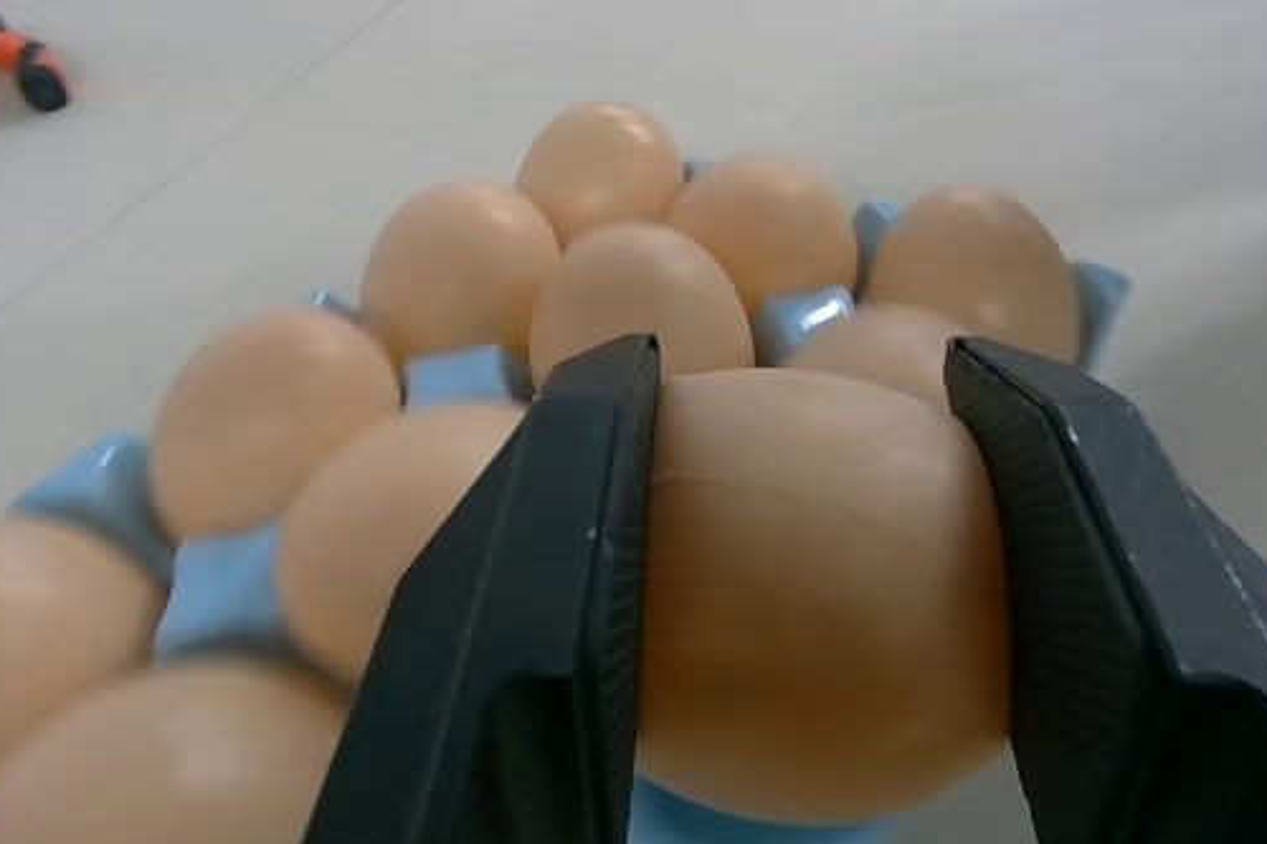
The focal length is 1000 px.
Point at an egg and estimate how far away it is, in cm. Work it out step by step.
Position in the image: (287, 381)
Opposite edges: (156, 502), (360, 327)
Size in pixels = √((360 - 156)² + (502 - 327)²) = 269 px
Physical size ≈ 4.3 cm
Distance from the camera = focal length × physical size / size in pixels = 1000 × 4.3 / 269 = 16.0 cm
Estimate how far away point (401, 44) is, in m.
0.422
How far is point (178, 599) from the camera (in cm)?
14.6
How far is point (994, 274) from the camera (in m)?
0.189
